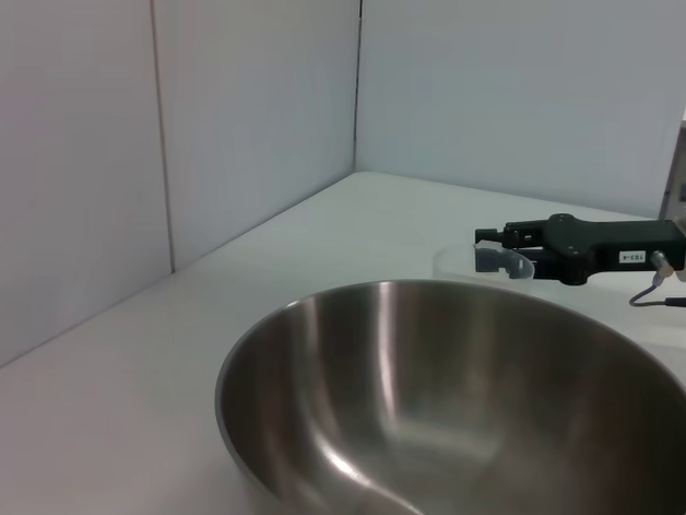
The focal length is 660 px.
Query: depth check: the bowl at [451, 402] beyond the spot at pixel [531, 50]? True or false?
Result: false
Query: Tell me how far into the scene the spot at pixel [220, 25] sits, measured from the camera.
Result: 61.4 centimetres
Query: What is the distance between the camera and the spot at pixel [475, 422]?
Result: 41.1 centimetres
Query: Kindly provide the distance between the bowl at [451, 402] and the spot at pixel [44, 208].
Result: 31.4 centimetres
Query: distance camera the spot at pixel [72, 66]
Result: 47.5 centimetres
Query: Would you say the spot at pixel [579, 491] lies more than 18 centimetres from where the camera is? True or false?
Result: true
